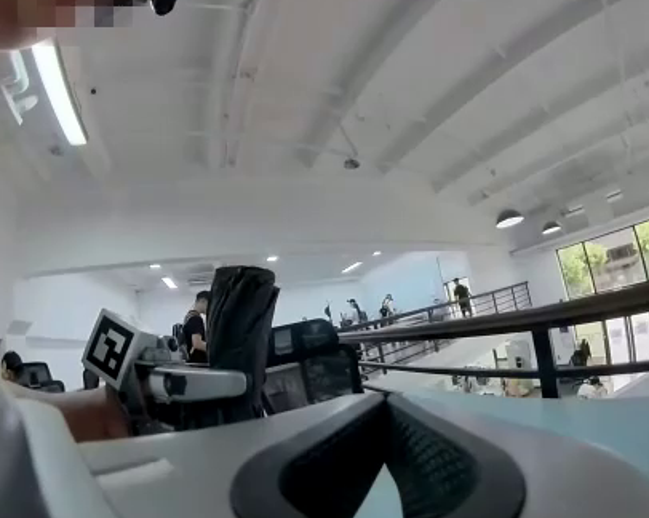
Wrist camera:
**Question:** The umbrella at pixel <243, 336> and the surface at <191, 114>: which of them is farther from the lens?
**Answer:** the surface at <191, 114>

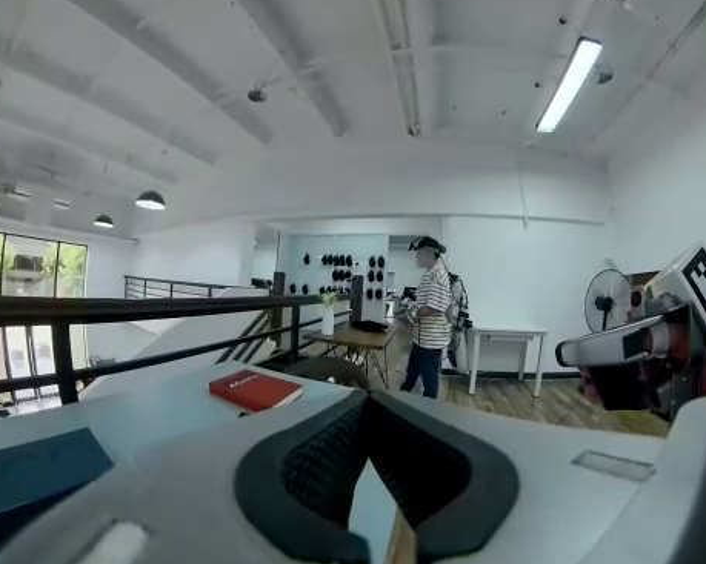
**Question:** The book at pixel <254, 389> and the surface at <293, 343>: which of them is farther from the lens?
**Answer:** the surface at <293, 343>

